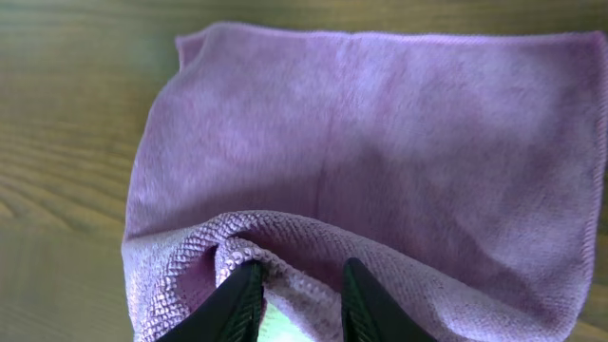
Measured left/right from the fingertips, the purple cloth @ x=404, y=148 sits 64 millimetres right.
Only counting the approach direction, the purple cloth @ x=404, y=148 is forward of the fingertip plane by 109 millimetres.
